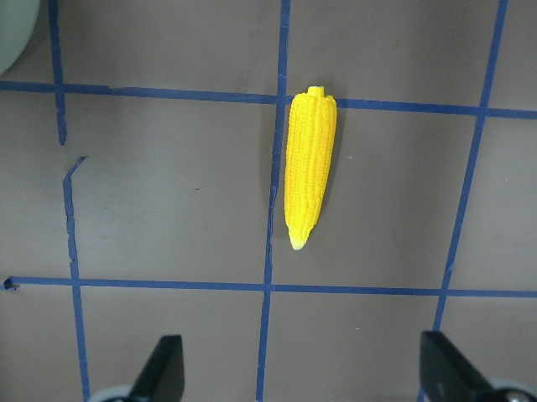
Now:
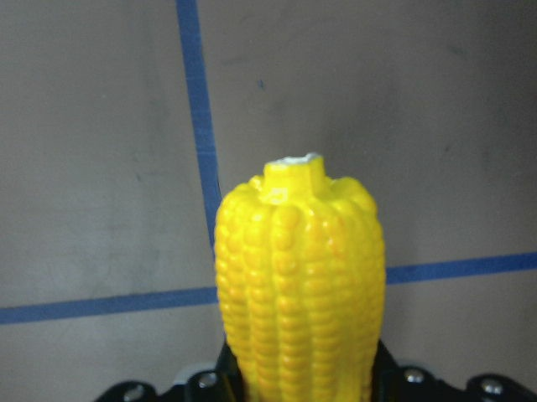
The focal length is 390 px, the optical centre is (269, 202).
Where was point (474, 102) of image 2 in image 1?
[412, 23]
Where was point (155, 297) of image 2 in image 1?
[245, 97]
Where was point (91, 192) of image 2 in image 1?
[225, 36]
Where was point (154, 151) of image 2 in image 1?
[260, 21]
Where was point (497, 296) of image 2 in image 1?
[408, 124]
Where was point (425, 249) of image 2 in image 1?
[378, 93]
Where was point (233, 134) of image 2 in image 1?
[298, 19]
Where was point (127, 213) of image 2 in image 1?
[241, 51]
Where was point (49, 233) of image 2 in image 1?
[201, 54]
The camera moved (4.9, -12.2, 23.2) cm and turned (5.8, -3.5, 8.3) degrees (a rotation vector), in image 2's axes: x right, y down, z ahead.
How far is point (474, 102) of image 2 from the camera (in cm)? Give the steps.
In image 1: (412, 23)
Lens distortion: small
Without the rotation = (412, 23) rotated by (-5.8, 3.5, -8.3) degrees = (409, 46)
Disparity in x = 409 − 474 = -65 px
Pixels from centre = 409 − 269 = 140 px
Depth = (focal length × move right − pixels from centre × move ahead) ÷ disparity = (390 × 4.9 − 140 × 23.2) ÷ (-65) = (1911 − 3248) ÷ (-65) = -1337 ÷ (-65) = 20.6 cm
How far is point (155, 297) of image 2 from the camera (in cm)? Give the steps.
In image 1: (245, 97)
Lens distortion: small
Without the rotation = (245, 97) rotated by (-5.8, 3.5, -8.3) degrees = (257, 141)
Disparity in y = 141 − 297 = -156 px
Pixels from centre = 141 − 202 = -61 px
Depth = (focal length × move down − pixels from centre × move ahead) ÷ disparity = (390 × (-12.2) − (-61) × 23.2) ÷ (-156) = (-4758 − (-1415.2)) ÷ (-156) = -3342.8 ÷ (-156) = 21.4 cm
